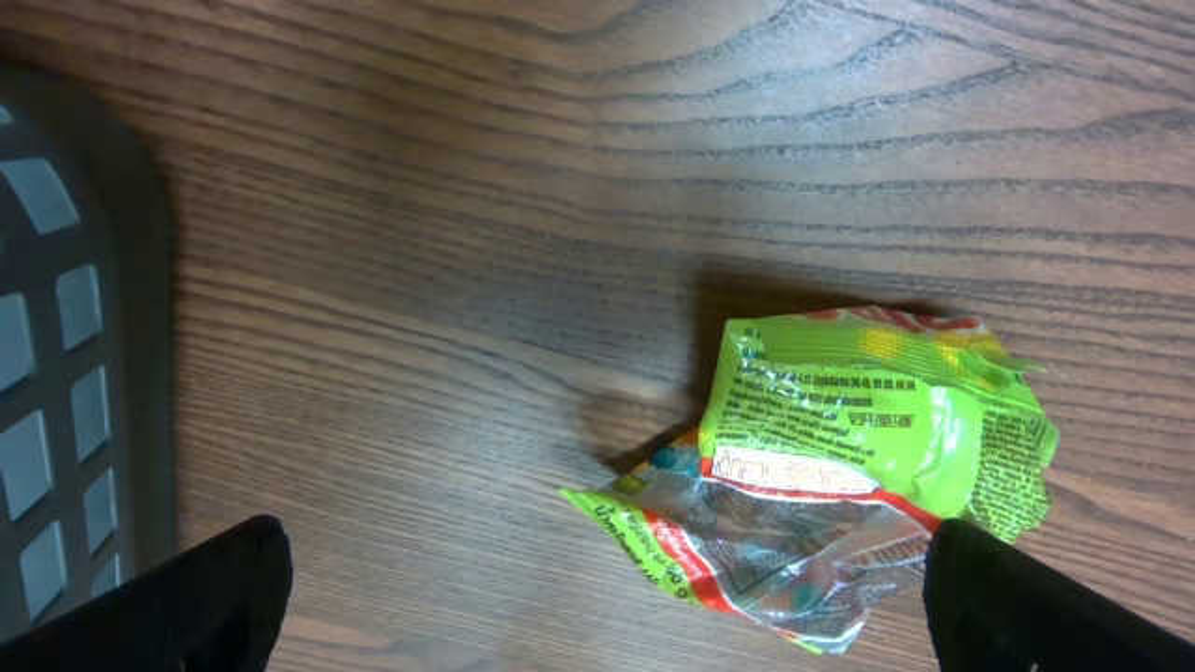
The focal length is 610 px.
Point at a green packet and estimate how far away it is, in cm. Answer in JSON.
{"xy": [878, 432], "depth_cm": 16.2}
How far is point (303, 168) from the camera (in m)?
0.20
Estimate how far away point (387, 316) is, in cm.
21.5
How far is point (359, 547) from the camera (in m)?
0.26
